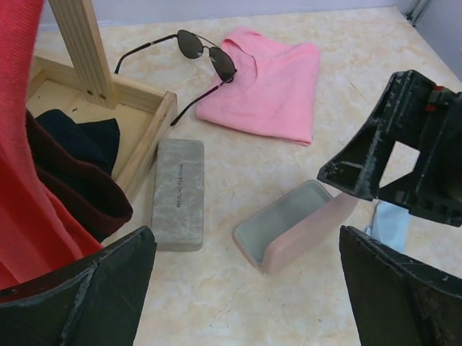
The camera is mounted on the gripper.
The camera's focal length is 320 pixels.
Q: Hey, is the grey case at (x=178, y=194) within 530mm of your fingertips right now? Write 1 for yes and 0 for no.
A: 1
